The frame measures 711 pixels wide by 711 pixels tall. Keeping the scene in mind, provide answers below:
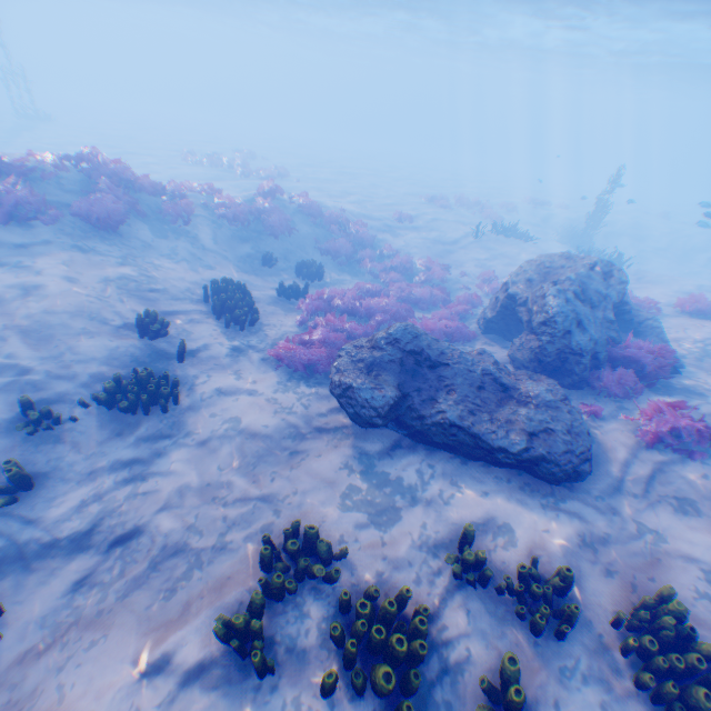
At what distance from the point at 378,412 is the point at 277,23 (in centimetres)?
6368

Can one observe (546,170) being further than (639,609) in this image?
Yes

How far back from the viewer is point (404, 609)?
492cm

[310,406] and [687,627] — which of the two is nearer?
[687,627]

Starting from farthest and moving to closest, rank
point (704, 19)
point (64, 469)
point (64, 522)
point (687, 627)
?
point (704, 19), point (64, 469), point (64, 522), point (687, 627)

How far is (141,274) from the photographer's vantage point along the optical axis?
33.5 ft

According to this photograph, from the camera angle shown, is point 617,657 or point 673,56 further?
point 673,56

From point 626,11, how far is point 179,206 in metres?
32.1

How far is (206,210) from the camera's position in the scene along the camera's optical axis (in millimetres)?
14438

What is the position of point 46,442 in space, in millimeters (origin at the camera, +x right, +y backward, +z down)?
(-5477, -6293, 1544)

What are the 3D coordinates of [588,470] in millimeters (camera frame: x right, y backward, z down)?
(4087, -6242, 2019)

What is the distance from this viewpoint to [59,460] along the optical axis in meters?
6.18

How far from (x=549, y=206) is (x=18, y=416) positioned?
3883 centimetres

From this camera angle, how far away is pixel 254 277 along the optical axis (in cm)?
1344

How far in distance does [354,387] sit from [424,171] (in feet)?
136

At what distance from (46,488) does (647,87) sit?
251 feet

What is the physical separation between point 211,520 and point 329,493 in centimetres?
193

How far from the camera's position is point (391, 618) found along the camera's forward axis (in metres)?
4.39

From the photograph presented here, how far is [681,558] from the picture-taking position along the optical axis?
524 centimetres

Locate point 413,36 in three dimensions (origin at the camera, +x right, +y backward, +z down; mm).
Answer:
(6937, -42281, -37987)

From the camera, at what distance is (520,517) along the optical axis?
577 centimetres

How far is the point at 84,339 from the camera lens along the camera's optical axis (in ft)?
25.1

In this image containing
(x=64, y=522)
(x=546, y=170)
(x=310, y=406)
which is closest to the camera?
(x=64, y=522)
